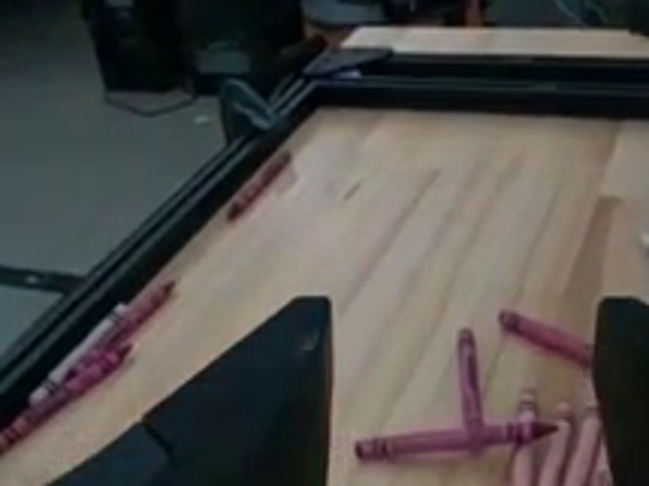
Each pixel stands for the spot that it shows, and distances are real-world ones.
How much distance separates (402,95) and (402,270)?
0.779 ft

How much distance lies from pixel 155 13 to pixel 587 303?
2761 millimetres

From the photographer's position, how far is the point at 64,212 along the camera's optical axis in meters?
2.604

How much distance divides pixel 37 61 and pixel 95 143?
3.006ft

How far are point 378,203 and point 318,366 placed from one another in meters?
0.561

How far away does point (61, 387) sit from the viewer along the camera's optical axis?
518mm

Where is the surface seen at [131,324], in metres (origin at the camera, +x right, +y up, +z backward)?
(-0.108, -0.045, -0.565)

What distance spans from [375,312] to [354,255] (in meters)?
0.062

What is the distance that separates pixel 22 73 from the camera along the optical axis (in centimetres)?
359.0

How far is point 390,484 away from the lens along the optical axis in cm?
43.3

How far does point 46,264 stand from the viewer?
7.864 feet

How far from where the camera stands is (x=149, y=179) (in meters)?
2.711

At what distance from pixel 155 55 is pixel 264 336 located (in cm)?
315.8

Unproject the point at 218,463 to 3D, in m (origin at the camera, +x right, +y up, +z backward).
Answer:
(-0.007, -0.015, -0.069)

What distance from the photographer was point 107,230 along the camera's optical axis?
248.9cm

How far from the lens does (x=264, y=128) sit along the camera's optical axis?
29.00 inches

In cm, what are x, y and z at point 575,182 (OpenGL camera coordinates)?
(16.5, 4.0, -63.4)

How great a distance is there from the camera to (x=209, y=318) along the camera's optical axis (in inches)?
22.19
